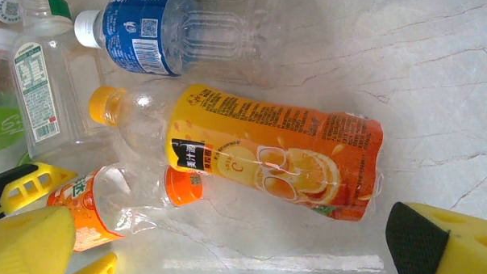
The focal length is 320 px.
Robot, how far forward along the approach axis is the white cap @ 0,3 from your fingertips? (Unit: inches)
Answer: about 8.7 inches
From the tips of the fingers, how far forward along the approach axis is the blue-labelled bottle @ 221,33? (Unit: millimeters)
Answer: about 133 millimeters
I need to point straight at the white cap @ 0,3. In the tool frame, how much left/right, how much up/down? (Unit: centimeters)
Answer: 20.3 centimeters left, 2.7 centimeters up
